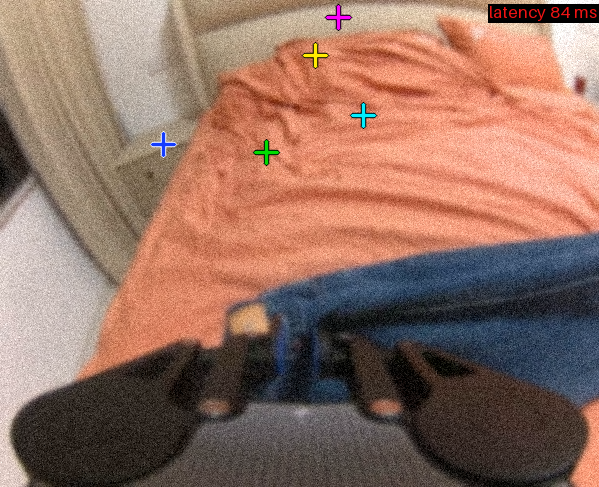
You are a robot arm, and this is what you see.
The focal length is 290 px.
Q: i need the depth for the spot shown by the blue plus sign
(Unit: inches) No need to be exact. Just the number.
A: 45
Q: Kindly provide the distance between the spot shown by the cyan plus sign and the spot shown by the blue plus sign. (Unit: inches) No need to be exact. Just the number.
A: 35
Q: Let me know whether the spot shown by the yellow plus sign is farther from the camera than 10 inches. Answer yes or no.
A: Yes.
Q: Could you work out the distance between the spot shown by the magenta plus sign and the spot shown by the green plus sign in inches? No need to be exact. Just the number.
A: 32
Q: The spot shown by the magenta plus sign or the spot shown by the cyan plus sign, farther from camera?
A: spot shown by the magenta plus sign
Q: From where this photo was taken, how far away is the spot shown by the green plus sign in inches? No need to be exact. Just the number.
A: 26
